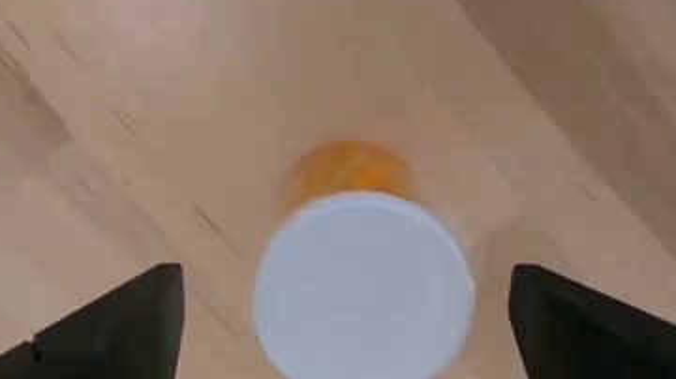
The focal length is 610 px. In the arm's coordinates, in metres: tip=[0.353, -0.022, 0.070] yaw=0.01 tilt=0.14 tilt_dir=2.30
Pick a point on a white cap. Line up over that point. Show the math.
White cap: pixel (365, 297)
Going straight down, the gripper lands at: (355, 260)
Error right in the image ≈ 0.002 m
Error up in the image ≈ -0.008 m
Image right, in the arm's axes = (cos(yaw), sin(yaw)) = (cos(0.01), sin(0.01)) = (1.000, 0.010)
Image up, in the arm's axes = (-sin(yaw), cos(yaw)) = (-0.010, 1.000)
Move = error right × image right + error up × image up = 0.002 × (1.000, 0.010) + (-0.008) × (-0.010, 1.000) = (0.002, -0.008) m
Target = tip + move = (0.353, -0.022) + (0.002, -0.008) = (0.355, -0.030) m
Length of the move = √(0.002² + (-0.008)²) = 0.008 m
Lined up before the move (within 0.02 m)? 0.008 < 0.02, so yes
